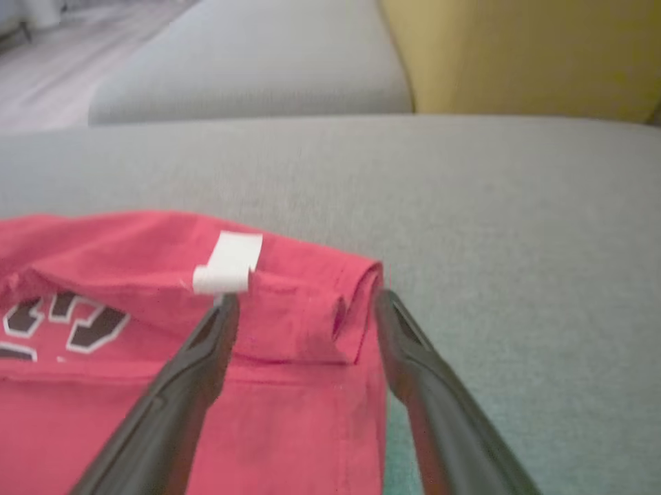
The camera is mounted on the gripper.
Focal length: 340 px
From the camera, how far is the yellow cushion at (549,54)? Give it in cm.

44.3 centimeters

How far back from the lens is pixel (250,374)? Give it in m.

0.156 meters

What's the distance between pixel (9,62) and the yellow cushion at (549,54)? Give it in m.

2.905 meters

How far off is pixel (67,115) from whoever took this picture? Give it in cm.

134.4 centimeters

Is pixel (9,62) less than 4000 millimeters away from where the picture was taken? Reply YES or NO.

YES

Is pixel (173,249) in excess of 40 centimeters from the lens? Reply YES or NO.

NO

